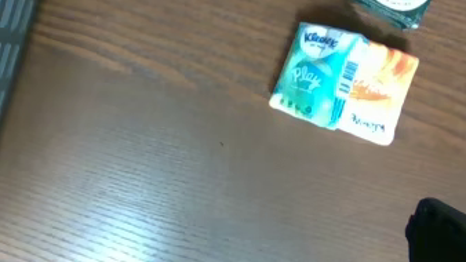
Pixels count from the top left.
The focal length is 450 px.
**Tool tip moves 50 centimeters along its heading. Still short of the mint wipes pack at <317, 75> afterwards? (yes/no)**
No.

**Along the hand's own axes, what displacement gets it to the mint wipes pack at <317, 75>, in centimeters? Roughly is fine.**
Right by 10 centimeters / down by 8 centimeters / forward by 23 centimeters.

